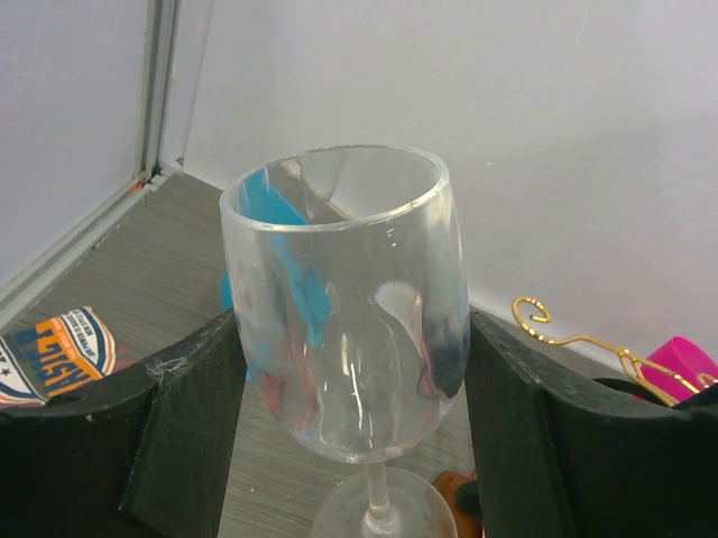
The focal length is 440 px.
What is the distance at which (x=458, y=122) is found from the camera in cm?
61.1

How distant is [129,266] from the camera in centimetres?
55.2

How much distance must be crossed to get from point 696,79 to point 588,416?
65.2 centimetres

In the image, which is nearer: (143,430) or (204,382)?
(143,430)

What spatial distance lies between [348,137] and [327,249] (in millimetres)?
594

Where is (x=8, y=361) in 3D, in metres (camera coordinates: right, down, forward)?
(-0.316, 0.081, 0.391)

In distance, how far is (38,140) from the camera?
0.47m

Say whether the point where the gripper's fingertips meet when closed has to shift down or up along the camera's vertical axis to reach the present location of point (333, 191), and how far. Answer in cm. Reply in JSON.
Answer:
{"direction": "up", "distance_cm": 4.1}

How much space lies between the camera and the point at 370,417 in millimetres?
109

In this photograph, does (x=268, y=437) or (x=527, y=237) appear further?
(x=527, y=237)

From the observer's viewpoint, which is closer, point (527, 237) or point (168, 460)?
point (168, 460)

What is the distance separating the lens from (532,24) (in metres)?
0.52

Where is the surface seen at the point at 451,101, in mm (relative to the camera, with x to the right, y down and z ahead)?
(126, -231, 595)

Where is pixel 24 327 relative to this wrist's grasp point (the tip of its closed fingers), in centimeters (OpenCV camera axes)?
(-34.2, 4.1, 29.6)

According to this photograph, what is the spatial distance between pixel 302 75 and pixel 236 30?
102 millimetres

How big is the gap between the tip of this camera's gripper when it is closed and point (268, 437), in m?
0.38

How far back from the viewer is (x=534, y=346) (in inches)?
30.40

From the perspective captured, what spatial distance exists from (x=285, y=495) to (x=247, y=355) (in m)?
0.38

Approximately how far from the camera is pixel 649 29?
50.8 cm

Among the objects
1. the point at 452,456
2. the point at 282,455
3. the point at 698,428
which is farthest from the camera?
the point at 452,456

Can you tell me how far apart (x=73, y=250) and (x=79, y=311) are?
5.66 inches

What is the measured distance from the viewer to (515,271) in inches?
29.67

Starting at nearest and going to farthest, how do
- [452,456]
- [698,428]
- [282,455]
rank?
[698,428] → [282,455] → [452,456]

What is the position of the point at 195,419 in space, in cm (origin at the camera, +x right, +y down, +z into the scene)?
(-3.7, 3.4, 9.9)

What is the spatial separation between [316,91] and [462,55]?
20.2 centimetres

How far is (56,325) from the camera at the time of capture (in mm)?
436

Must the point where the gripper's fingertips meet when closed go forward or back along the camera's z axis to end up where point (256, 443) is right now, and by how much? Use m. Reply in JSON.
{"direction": "forward", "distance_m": 0.314}
